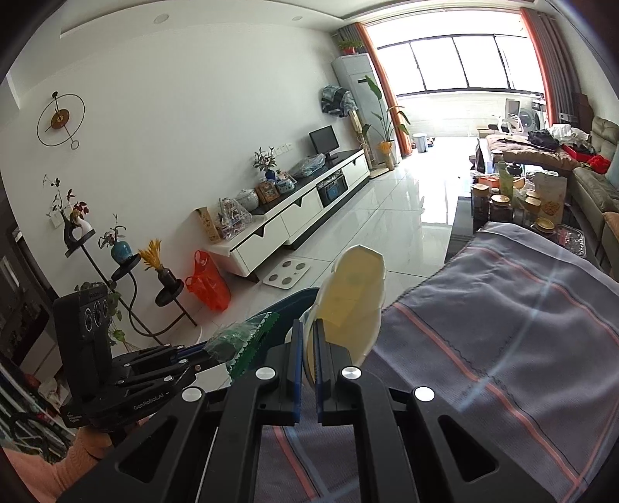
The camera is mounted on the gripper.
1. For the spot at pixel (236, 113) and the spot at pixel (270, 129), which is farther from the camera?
Probably the spot at pixel (270, 129).
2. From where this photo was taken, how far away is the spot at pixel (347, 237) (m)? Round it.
About 1.7 metres from the camera.
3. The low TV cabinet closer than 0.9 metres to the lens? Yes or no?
No.
